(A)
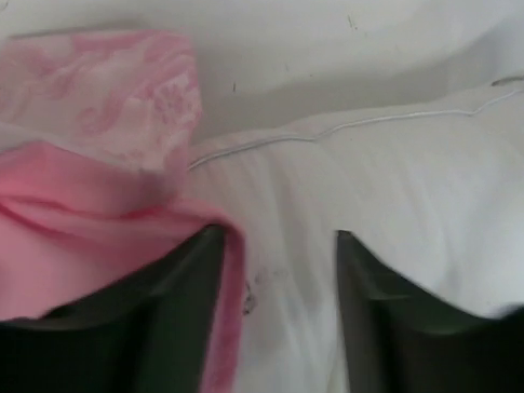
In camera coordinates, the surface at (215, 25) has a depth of 29.8 centimetres.
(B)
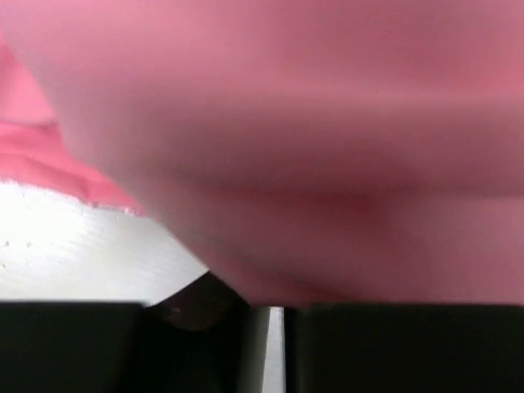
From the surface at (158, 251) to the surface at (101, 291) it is 3.1 centimetres.
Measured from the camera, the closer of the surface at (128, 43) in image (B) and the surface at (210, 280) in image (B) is the surface at (210, 280) in image (B).
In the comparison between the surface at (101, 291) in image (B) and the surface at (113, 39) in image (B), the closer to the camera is the surface at (113, 39) in image (B).
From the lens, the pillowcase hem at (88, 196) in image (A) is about 16.4 centimetres away.
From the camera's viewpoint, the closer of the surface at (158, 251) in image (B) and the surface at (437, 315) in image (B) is the surface at (437, 315) in image (B).
